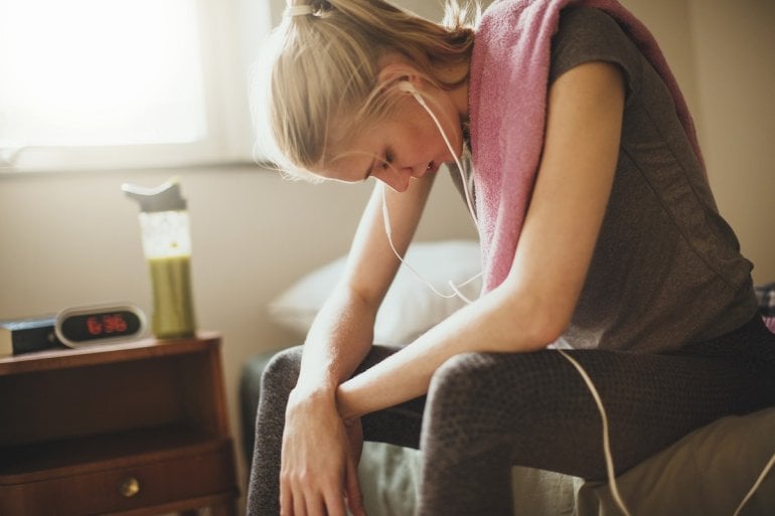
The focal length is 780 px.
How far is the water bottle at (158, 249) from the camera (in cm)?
132.0
